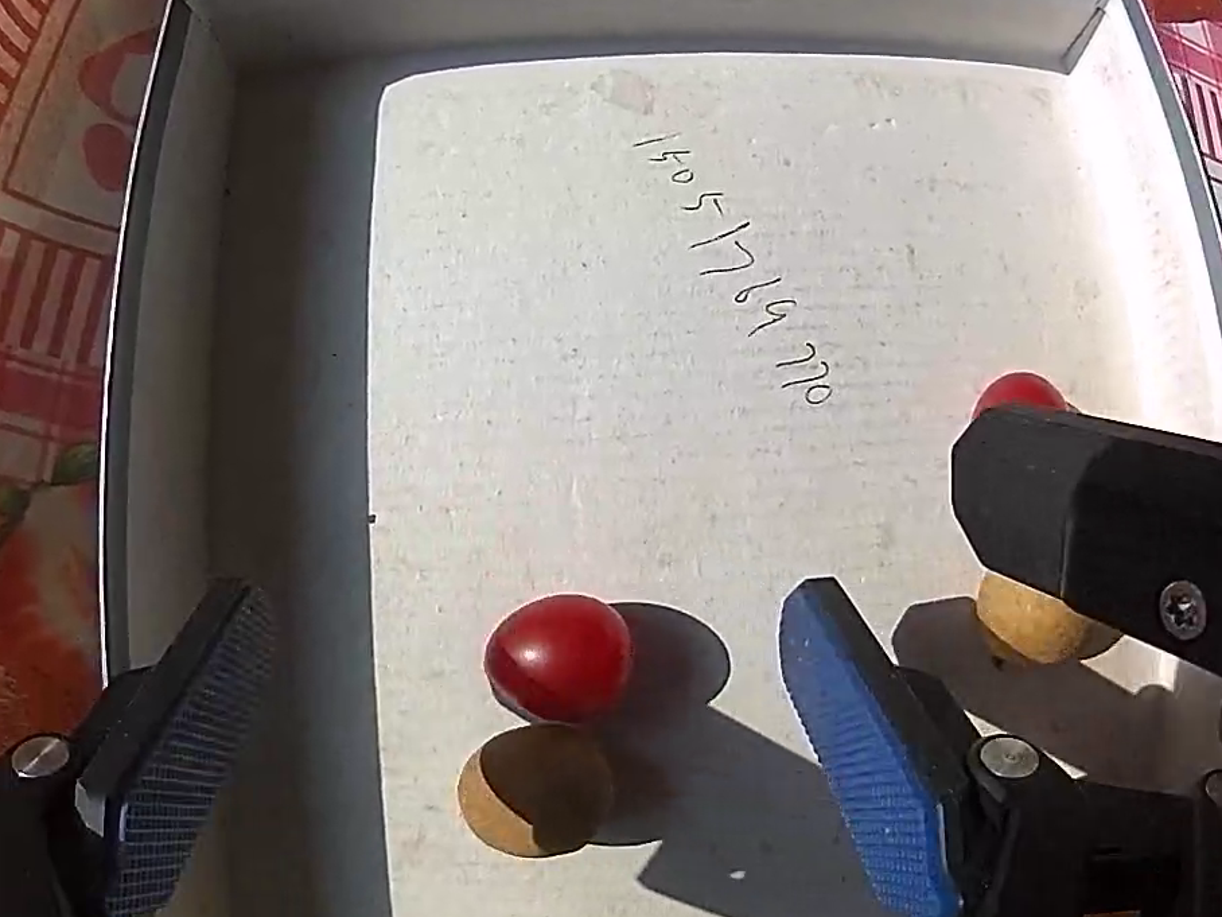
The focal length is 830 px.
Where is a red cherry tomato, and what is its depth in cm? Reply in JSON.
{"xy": [557, 656], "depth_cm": 13.0}
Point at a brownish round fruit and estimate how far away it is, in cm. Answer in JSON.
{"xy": [534, 789], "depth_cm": 12.3}
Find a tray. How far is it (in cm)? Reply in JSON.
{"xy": [446, 357], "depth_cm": 16.0}
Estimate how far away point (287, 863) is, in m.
0.140
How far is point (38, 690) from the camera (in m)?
0.147
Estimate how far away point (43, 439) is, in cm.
15.5
